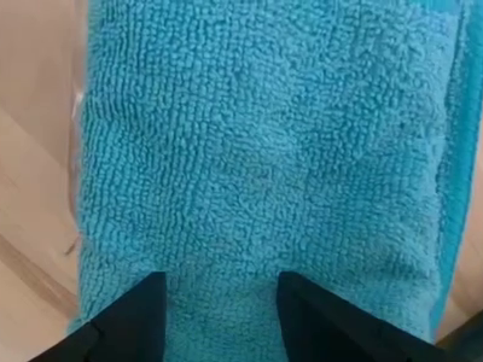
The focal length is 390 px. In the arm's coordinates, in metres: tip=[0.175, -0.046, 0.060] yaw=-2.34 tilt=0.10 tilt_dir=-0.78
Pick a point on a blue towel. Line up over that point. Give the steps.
Blue towel: pixel (281, 114)
Going straight down, the gripper lands at: (229, 285)
Gap right in the picture: about 0.014 m
Gap up in the picture: about 0.046 m
Picture right, in the arm's axes = (cos(yaw), sin(yaw)) = (cos(-2.34), sin(-2.34)) = (-0.696, -0.718)
Picture up, in the arm's axes = (-sin(yaw), cos(yaw)) = (0.718, -0.696)
Move = gap right * picture right + gap up * picture up = 0.014 * (-0.696, -0.718) + 0.046 * (0.718, -0.696) = (0.023, -0.042) m
Target = tip + move = (0.175, -0.046) + (0.023, -0.042) = (0.198, -0.088) m
Length of the move = sqrt(0.023^2 + (-0.042)^2) = 0.048 m
Lined up to begin with (within 0.02 m)? 0.048 >= 0.02, so no
